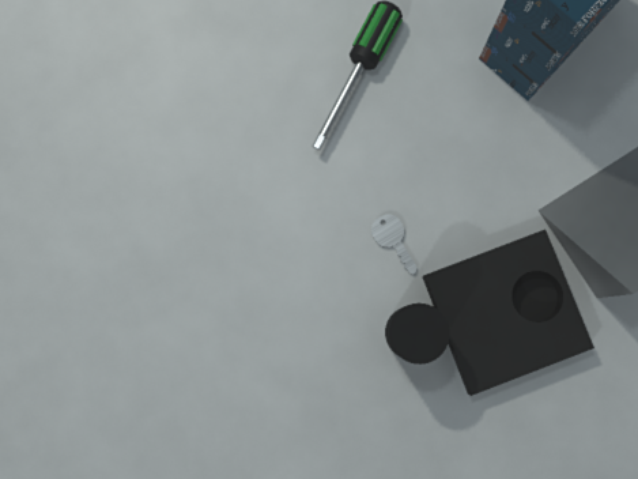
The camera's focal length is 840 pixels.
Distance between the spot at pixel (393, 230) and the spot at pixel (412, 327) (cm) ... 9.7
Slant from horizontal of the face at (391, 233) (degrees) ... 0
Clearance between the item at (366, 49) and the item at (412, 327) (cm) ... 12.8
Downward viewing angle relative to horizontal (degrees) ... 84
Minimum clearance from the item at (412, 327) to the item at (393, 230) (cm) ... 2.2
